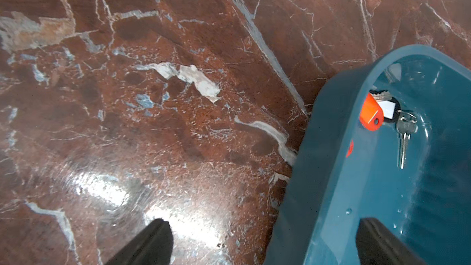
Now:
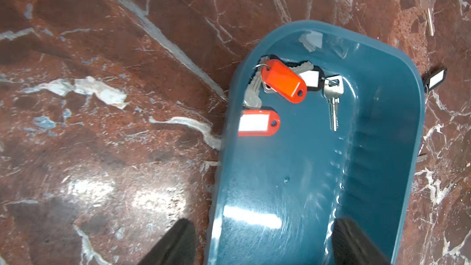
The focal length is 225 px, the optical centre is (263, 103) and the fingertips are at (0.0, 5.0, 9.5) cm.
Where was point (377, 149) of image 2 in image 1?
[447, 196]
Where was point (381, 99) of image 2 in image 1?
[459, 143]
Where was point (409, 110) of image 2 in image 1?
out of view
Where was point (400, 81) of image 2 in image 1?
out of view
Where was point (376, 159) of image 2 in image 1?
[445, 207]
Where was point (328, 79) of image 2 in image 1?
[404, 113]
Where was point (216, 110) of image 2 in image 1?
[294, 122]
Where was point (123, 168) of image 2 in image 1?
[201, 163]
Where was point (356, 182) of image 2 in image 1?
[420, 229]
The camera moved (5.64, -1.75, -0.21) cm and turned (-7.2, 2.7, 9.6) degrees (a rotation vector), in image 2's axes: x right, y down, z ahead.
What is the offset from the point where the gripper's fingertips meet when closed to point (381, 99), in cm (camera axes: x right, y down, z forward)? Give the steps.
Match in image 1: (459, 143)
Lens distortion: small
Without the rotation = (459, 143) rotated by (7.2, -2.7, -9.6) degrees = (442, 83)
Parallax in x = 442 - 381 = 61 px
Pixels from centre = 442 - 263 = 179 px
Depth = (focal length * move right - pixels from centre * move ahead) / parallax = (225 * 5.64 - 179 * (-0.21)) / 61 = (1269 - (-37.59)) / 61 = 1306.59 / 61 = 21.4 cm
Right of the camera = (x - centre x) * depth / focal length = (381 - 263) * 21.4 / 225 = 11.2 cm
Down from the camera = (y - centre y) * depth / focal length = (99 - 103) * 21.4 / 225 = -0.4 cm
From the fingertips = (right, down, depth) - fingertips = (11.2, -0.4, 21.4) - (0.0, 5.0, 9.5) = (11.2, -5.4, 11.9) cm
Would the fingertips close on that exact spot? no
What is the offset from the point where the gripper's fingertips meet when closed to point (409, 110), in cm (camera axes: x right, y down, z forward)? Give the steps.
Match in image 1: out of view, so can't triangulate
Estimated depth ≈ 19.2 cm
Right of the camera = (x - centre x) * depth / focal length = (409 - 263) * 19.2 / 225 = 12.5 cm
Down from the camera = (y - centre y) * depth / focal length = (110 - 103) * 19.2 / 225 = 0.6 cm
From the fingertips = (right, down, depth) - fingertips = (12.5, 0.6, 19.2) - (0.0, 5.0, 9.5) = (12.5, -4.4, 9.7) cm
Would the fingertips close on that exact spot? no
